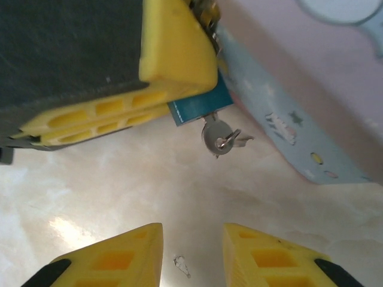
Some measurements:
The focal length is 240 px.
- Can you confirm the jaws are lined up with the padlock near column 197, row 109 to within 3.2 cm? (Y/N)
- N
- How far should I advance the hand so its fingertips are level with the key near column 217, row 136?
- 15 mm
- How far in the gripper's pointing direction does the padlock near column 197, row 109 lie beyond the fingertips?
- 13 mm
